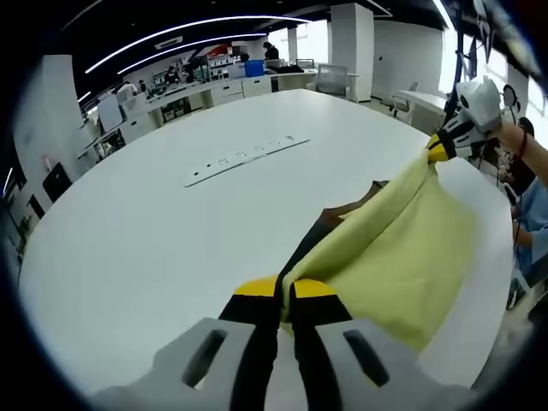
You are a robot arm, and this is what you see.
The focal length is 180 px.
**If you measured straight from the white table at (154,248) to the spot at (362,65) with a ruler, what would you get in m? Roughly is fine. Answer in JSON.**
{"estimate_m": 4.7}

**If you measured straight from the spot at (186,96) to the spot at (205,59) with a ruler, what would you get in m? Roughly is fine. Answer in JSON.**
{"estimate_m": 3.8}

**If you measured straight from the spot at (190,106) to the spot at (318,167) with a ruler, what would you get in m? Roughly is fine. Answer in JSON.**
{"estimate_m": 4.5}

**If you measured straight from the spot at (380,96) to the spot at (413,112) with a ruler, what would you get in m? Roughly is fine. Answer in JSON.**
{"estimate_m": 2.9}

